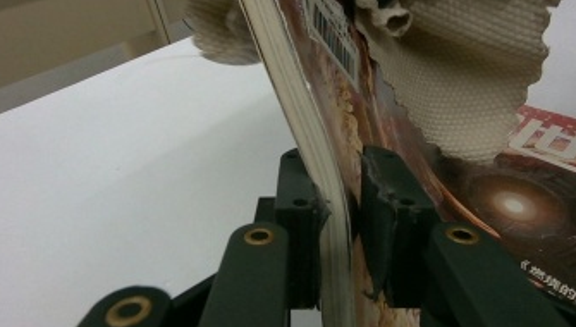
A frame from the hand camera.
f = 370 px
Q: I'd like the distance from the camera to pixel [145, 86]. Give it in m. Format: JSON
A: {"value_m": 0.384}
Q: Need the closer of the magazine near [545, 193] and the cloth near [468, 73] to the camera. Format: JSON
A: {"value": "cloth"}
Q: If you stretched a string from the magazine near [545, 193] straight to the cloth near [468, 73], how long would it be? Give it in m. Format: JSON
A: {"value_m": 0.092}
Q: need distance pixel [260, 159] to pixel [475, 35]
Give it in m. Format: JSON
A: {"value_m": 0.159}
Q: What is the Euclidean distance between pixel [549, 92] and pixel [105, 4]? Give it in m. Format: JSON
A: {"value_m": 1.580}
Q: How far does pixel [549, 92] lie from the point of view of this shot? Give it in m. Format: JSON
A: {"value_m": 0.287}
